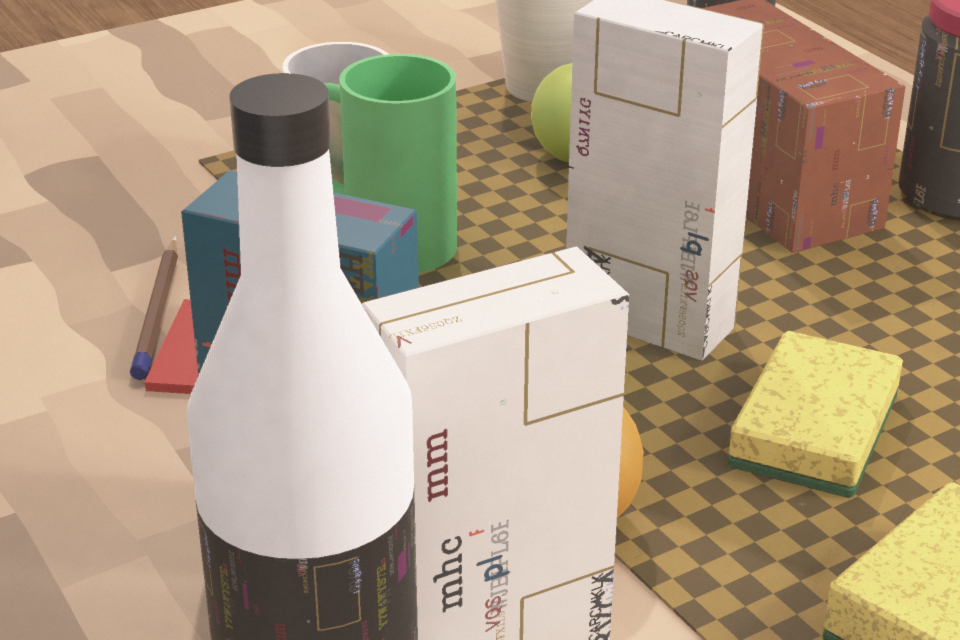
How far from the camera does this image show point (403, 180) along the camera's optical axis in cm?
98.2

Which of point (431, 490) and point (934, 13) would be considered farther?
point (934, 13)

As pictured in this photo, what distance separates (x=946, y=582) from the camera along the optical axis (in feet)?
2.431

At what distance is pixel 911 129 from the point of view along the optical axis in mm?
1064

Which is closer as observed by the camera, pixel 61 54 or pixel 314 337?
pixel 314 337

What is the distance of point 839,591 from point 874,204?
369mm

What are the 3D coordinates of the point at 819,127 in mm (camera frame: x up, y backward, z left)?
(110, -995, -194)

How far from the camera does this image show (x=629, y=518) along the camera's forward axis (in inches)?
32.61

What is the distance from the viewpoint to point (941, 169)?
1.052 metres

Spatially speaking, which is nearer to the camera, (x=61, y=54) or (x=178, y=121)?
(x=178, y=121)

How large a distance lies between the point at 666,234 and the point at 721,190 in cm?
4.1

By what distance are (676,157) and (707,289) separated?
0.245ft

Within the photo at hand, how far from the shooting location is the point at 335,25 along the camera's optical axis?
1.326m

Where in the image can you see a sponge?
(815, 414)

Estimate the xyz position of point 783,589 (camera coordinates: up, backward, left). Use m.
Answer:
(-0.121, -0.786, -0.137)

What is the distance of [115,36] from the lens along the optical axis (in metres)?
1.308

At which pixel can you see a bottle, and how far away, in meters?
(299, 408), 0.556 meters

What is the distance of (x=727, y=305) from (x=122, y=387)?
1.073 ft

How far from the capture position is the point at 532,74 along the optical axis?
1195 mm
